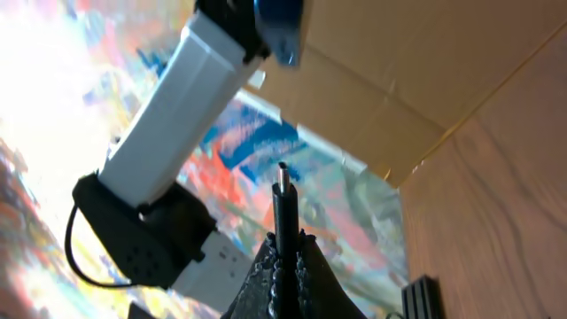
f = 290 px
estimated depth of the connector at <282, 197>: 8.0 centimeters
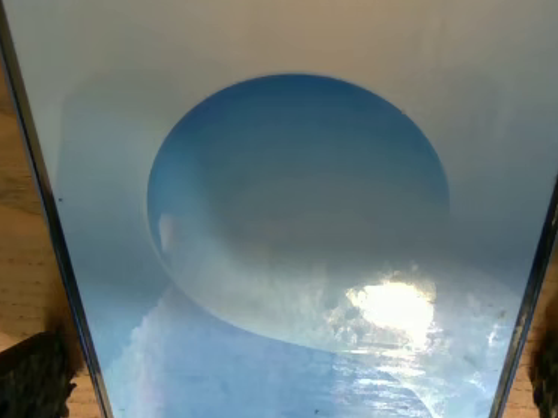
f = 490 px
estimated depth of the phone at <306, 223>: 7.8 centimeters
